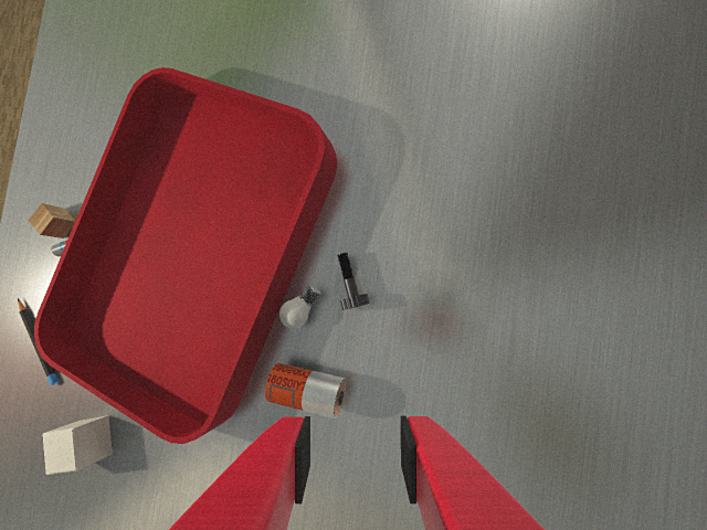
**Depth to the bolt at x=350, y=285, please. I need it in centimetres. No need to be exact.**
The bolt at x=350, y=285 sits about 30 cm away.

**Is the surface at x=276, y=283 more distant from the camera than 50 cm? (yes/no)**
No.

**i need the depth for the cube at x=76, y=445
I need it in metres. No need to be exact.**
I'd estimate 0.33 m.

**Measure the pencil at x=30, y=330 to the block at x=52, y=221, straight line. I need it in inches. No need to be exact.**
Close to 5 in.

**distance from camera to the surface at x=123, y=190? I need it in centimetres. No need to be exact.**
Roughly 37 cm from the viewpoint.

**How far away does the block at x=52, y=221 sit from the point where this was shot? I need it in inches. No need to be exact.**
Somewhere near 15 in.

